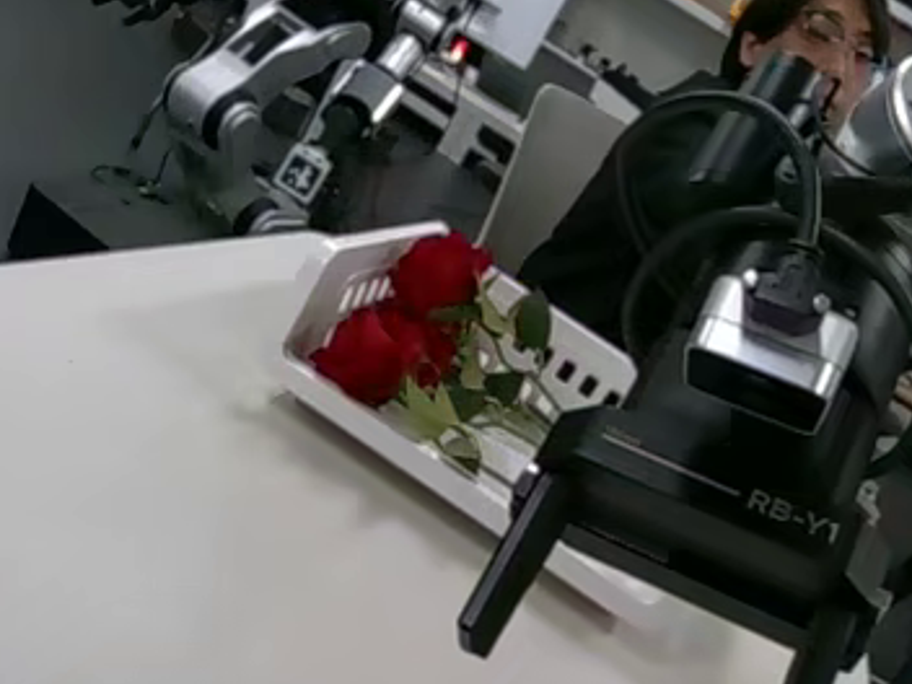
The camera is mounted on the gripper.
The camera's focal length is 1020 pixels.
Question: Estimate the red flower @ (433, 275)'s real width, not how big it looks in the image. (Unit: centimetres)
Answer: 8.6 cm

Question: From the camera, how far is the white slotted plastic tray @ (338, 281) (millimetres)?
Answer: 771 mm

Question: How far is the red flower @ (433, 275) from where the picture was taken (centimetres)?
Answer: 82.8 cm

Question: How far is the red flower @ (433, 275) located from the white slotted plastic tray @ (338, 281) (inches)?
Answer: 3.5 in

